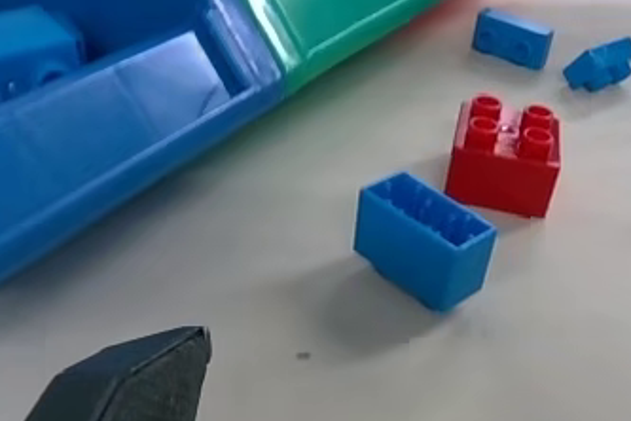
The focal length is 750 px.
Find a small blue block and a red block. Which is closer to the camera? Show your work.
Small blue block: at (423, 241), depth ≈ 17.2 cm
Red block: at (504, 169), depth ≈ 21.1 cm
Depths: 17.2 < 21.1
Closer: small blue block
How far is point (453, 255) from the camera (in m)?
0.168
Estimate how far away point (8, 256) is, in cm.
13.4
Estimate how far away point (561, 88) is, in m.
0.288
